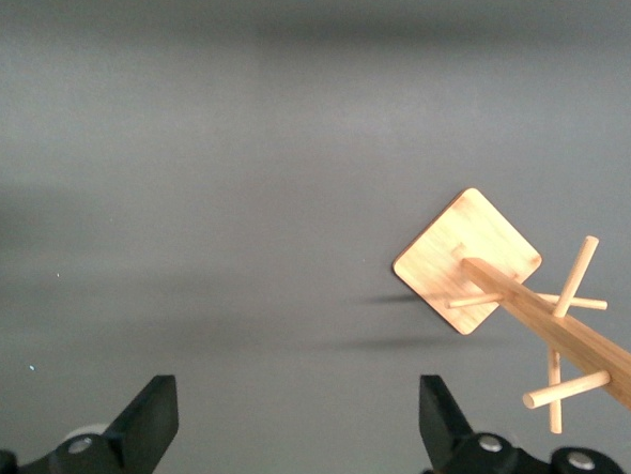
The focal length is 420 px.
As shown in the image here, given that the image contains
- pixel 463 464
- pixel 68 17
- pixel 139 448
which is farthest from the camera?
pixel 68 17

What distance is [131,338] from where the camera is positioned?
599mm

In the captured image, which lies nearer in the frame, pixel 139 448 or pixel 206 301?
pixel 139 448

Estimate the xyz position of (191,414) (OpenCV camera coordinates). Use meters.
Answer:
(-0.188, 0.271, 0.625)

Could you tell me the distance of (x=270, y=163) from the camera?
0.560 metres

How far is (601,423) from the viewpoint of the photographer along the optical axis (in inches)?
25.79

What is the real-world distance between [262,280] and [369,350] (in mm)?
191

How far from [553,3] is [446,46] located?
0.148 metres

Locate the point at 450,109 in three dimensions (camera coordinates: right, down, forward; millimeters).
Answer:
(182, -171, 556)

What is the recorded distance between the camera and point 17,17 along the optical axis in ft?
1.694

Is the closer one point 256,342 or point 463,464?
point 463,464

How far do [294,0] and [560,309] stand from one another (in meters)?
0.469

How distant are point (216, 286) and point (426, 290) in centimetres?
29.9

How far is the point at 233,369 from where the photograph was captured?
61.3 centimetres

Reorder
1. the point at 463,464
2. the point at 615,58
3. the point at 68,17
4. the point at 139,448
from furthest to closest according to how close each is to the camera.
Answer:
the point at 615,58 → the point at 68,17 → the point at 139,448 → the point at 463,464

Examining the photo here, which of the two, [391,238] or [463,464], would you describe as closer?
[463,464]

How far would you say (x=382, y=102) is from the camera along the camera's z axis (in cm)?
55.1

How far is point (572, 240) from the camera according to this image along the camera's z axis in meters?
0.596

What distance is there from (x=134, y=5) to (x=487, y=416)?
0.771 m

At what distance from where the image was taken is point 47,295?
582mm

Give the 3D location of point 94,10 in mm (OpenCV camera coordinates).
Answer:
(-276, -284, 518)

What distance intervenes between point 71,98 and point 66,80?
0.074 feet

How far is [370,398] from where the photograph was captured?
63.1 centimetres
